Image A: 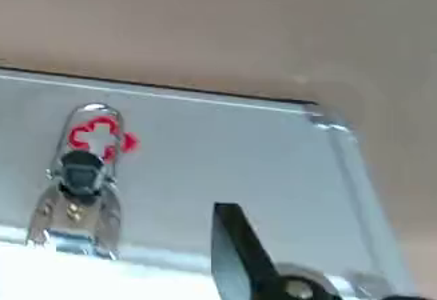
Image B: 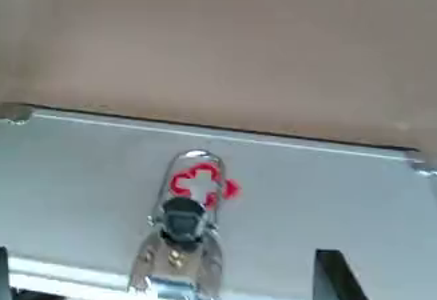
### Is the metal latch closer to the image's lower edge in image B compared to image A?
Yes

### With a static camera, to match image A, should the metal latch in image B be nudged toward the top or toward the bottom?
Toward the top

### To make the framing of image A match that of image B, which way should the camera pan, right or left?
Left

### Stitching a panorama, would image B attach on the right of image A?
No

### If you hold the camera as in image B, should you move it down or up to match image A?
Down

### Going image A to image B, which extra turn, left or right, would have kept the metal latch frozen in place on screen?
Right

